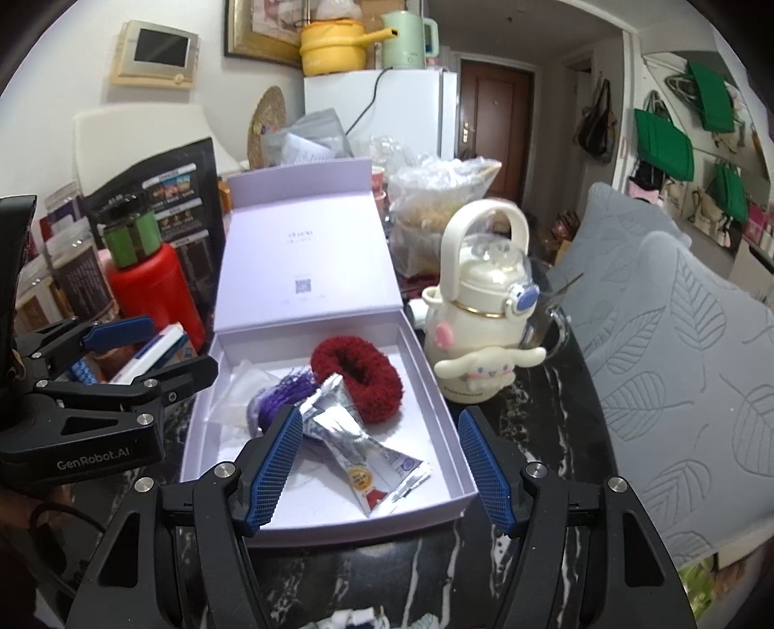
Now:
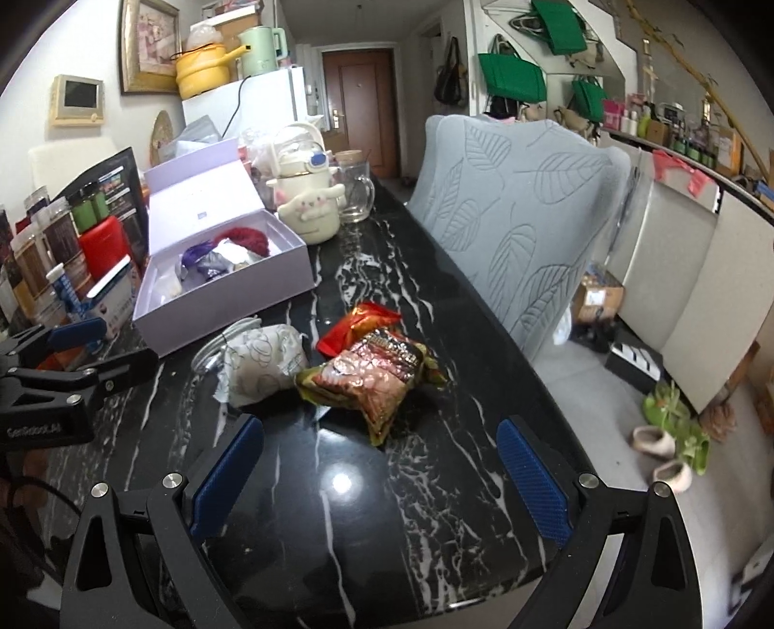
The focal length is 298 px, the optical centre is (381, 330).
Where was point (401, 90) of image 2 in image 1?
[537, 119]
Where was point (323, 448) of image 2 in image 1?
out of view
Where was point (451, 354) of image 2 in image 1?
out of view
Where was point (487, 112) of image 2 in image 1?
[632, 177]
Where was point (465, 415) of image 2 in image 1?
out of view
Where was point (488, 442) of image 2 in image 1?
out of view
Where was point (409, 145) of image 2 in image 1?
[535, 180]
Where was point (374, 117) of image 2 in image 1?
[504, 141]
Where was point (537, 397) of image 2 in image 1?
out of view
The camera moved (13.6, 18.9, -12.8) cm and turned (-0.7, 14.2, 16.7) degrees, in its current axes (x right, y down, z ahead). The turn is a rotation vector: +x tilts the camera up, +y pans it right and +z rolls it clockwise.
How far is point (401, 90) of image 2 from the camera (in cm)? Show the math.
Match in image 1: (537, 119)
Lens distortion: too large to triangulate
Depth by eye ≈ 285.9 cm
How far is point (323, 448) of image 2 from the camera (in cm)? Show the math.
Match in image 1: out of view, so can't triangulate
Depth by eye ≈ 19.6 cm
